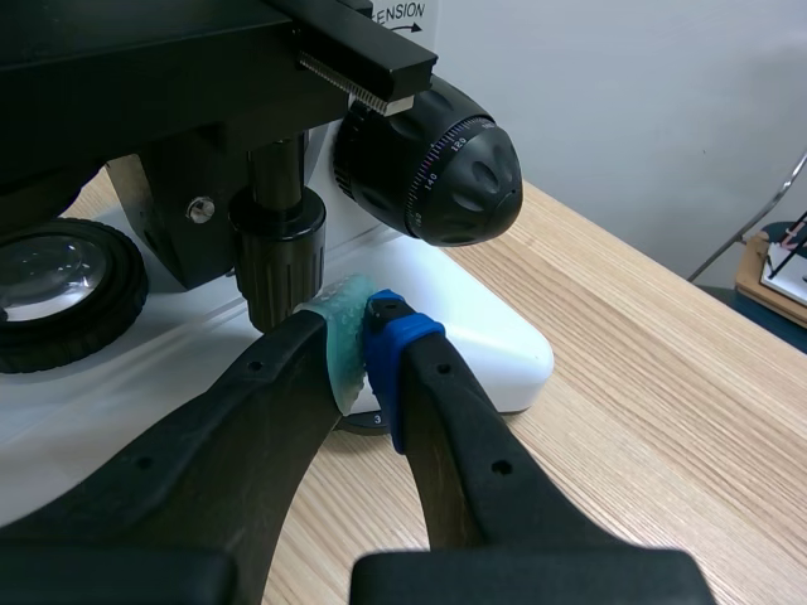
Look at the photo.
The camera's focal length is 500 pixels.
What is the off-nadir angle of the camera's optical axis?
About 44°
